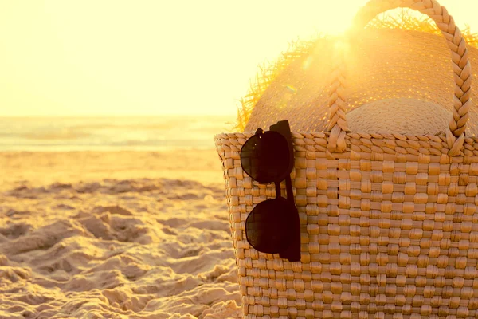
Is pixel (395, 179) out past 2 meters from the camera?
A) No
B) Yes
A

Now find how far pixel (395, 179) is from the sunglass lens near (269, 226).
A) 0.14 meters
B) 0.07 meters
A

Check whether the distance from the camera to pixel (370, 226) exceeds 1 meter.
A) Yes
B) No
B

From this vantage point, how far off is the sunglass lens near (269, 226)?
A) 0.83 meters
B) 0.42 meters
A

Say the depth of the black sunglasses.
A) 0.83 meters
B) 0.52 meters
A

I'd like the distance from the camera to pixel (444, 166).
A) 0.52 meters
B) 0.84 meters
B

From this vantage point, how far off is pixel (402, 243)?
A) 1.50 meters
B) 0.86 meters
C) 0.28 meters
D) 0.49 meters
B

